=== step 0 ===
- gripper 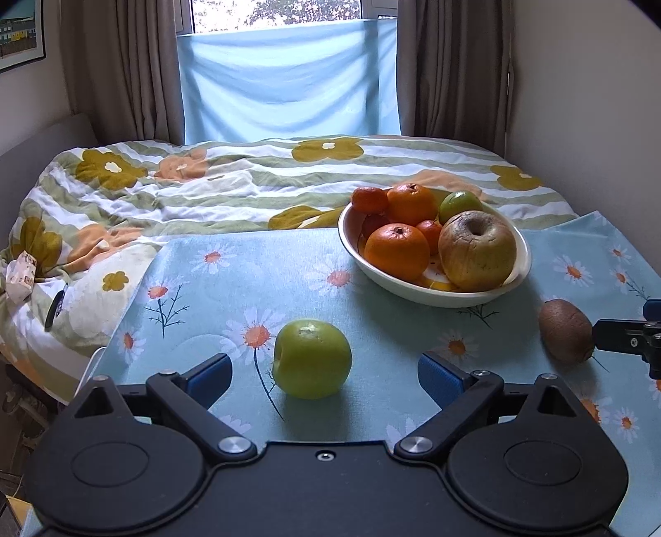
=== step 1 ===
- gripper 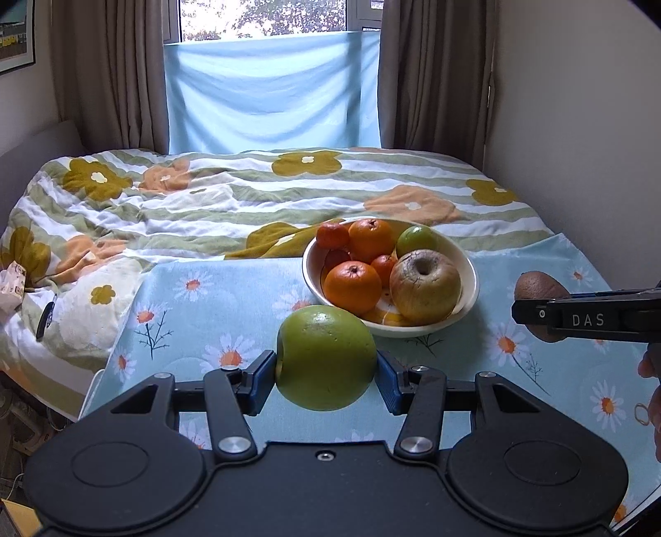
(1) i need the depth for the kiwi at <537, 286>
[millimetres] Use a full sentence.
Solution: From the viewpoint of this photo, the kiwi at <537, 286> is 199 mm away.
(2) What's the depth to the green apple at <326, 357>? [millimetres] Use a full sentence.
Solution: The image puts the green apple at <326, 357> at a depth of 124 mm.
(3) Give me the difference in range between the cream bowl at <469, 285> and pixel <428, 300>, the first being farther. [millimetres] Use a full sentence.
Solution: Taking pixel <428, 300> as the reference, the cream bowl at <469, 285> is farther away by 51 mm.
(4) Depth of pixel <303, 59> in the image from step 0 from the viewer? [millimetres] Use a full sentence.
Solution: Pixel <303, 59> in the image from step 0 lies at roughly 1204 mm from the camera.
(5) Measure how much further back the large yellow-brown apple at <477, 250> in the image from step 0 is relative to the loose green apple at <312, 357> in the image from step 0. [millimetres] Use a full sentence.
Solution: Depth-wise, the large yellow-brown apple at <477, 250> in the image from step 0 exceeds the loose green apple at <312, 357> in the image from step 0 by 44 mm.
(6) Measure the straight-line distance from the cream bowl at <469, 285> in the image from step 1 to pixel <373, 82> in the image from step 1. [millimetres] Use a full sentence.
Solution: The real-world distance between the cream bowl at <469, 285> in the image from step 1 and pixel <373, 82> in the image from step 1 is approximately 1440 mm.
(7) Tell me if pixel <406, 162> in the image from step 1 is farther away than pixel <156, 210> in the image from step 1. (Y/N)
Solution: Y
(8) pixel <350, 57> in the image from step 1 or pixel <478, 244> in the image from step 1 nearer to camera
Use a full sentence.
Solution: In the comparison between pixel <350, 57> in the image from step 1 and pixel <478, 244> in the image from step 1, the closer to the camera is pixel <478, 244> in the image from step 1.
